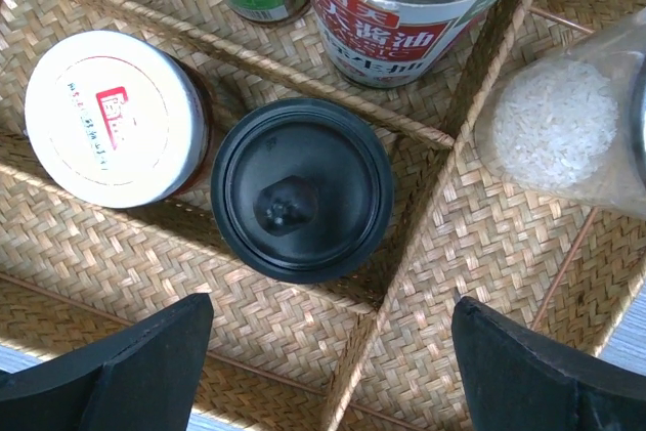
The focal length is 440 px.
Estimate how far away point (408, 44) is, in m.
0.126
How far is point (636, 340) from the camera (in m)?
0.268
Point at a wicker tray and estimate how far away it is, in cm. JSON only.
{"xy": [42, 268], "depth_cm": 27.0}
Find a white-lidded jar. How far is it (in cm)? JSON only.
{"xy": [123, 133], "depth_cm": 15.6}
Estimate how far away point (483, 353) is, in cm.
11.7
